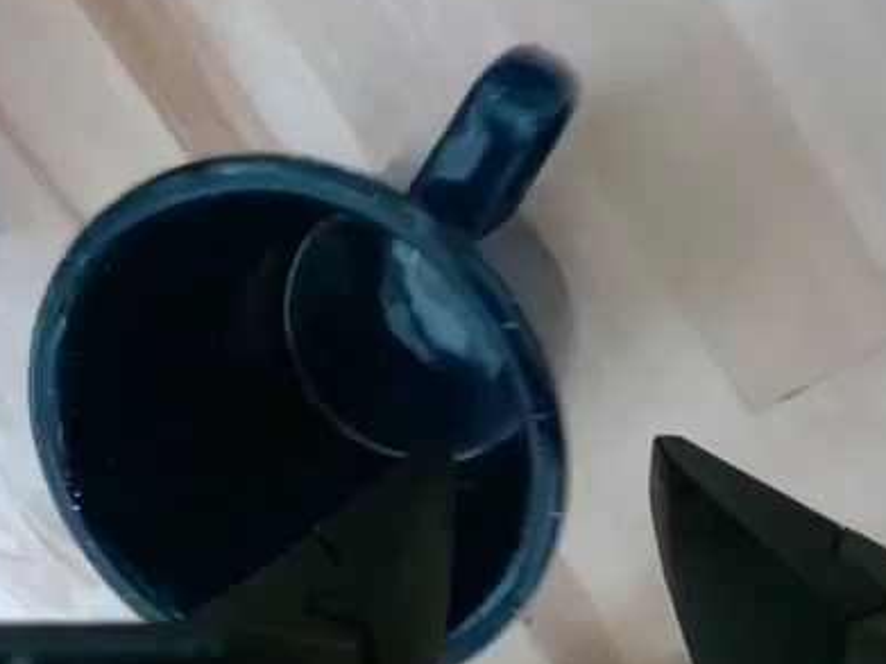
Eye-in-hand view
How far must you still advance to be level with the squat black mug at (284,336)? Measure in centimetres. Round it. 9 centimetres.
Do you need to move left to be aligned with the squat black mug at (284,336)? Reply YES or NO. YES.
